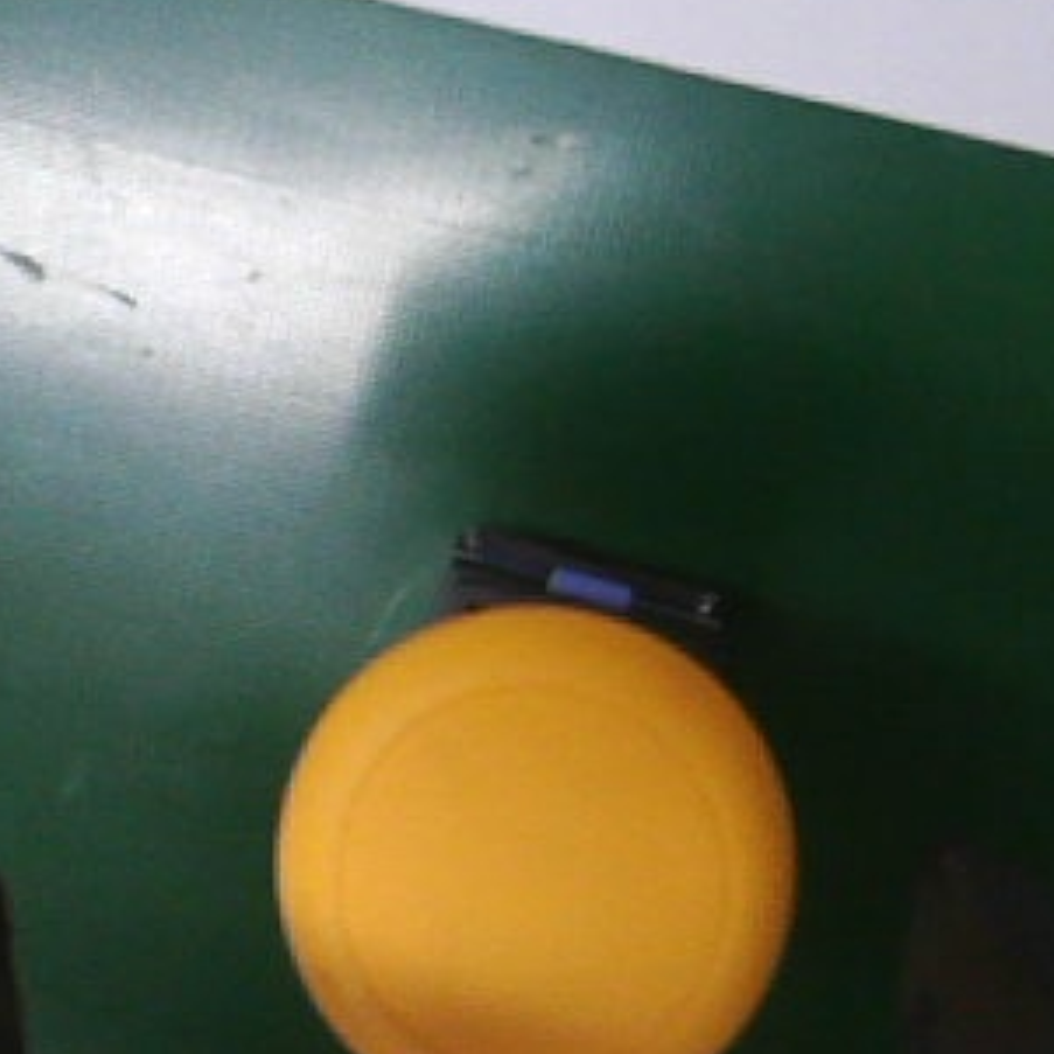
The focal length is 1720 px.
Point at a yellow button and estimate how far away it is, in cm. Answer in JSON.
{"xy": [537, 852], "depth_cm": 12.7}
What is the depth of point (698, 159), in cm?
19.4
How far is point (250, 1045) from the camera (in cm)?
20.3
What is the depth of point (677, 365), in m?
0.196
